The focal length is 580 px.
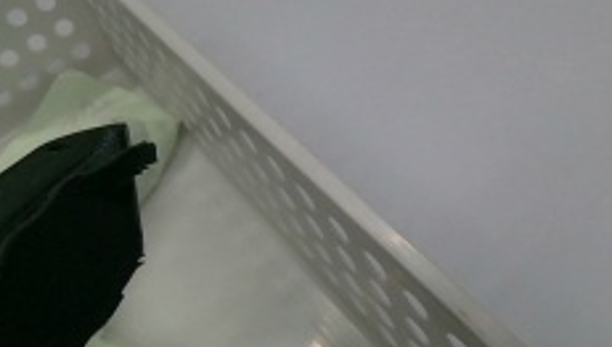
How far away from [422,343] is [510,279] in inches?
2.58

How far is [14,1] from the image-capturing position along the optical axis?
28.3 cm

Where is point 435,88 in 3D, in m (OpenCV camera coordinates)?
(0.062, -0.040, 0.266)

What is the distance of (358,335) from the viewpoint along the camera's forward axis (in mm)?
210

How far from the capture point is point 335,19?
0.311 metres

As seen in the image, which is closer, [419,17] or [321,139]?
[321,139]

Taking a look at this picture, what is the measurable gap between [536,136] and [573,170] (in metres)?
0.022

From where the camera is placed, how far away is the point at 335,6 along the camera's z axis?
0.317 meters

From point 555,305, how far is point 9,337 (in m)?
0.178

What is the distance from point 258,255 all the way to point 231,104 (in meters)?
0.082

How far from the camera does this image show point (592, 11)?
269 mm

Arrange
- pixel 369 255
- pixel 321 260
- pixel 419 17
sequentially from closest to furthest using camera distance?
pixel 369 255
pixel 321 260
pixel 419 17

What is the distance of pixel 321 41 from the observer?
0.304 m

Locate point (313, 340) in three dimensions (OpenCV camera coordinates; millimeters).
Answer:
(4, 60, 214)

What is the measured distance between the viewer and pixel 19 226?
0.071 meters

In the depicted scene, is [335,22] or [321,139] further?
[335,22]

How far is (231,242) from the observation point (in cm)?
24.6

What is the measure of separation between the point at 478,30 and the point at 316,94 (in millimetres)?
88

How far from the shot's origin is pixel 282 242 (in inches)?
9.41

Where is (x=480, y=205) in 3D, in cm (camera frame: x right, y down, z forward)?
(7.0, 1.3, 22.6)

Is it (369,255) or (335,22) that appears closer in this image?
(369,255)

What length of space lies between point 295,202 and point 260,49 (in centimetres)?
15.1

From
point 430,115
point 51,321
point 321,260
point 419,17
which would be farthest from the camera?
point 419,17
